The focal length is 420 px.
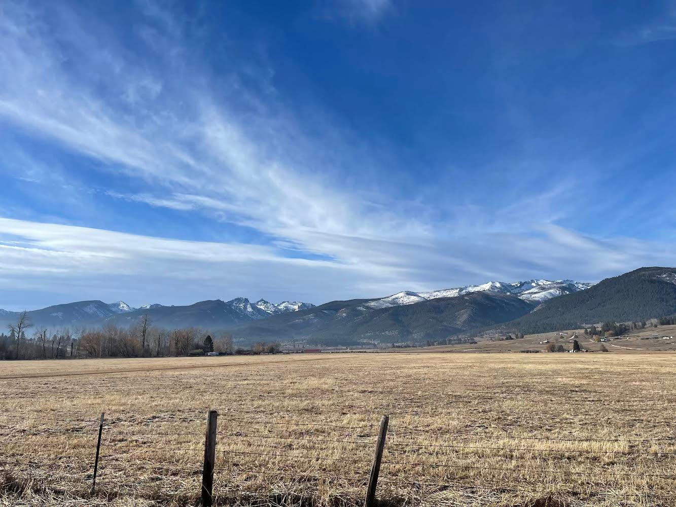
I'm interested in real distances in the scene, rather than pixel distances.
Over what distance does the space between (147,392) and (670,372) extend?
56.2 meters

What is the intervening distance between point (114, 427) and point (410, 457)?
1276 cm

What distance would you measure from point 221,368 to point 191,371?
9407mm

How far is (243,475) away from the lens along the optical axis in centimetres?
1116

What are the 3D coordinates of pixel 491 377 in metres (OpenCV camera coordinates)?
(15.89, 12.91, 43.88)

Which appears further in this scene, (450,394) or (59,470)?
(450,394)

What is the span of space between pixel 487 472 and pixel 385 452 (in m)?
3.40

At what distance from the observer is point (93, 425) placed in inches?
722

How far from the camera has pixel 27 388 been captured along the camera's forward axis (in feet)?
116

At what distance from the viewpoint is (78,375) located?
51.8 metres

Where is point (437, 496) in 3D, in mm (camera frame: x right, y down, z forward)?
(2340, 5684, 9906)

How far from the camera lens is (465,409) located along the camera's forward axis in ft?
75.2

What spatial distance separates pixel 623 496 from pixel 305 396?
21945 mm

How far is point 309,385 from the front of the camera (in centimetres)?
3728

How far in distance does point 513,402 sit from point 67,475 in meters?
23.1

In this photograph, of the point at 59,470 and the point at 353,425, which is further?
the point at 353,425

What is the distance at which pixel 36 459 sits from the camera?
12.8 meters

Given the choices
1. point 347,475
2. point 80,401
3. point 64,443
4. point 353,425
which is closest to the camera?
point 347,475

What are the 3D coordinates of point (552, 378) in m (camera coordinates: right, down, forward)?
(21.75, 12.67, 42.88)

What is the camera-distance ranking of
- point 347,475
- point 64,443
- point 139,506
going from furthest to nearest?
point 64,443
point 347,475
point 139,506

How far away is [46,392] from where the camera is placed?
31.8 meters

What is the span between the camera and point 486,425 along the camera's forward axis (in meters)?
18.8

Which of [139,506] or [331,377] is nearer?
[139,506]
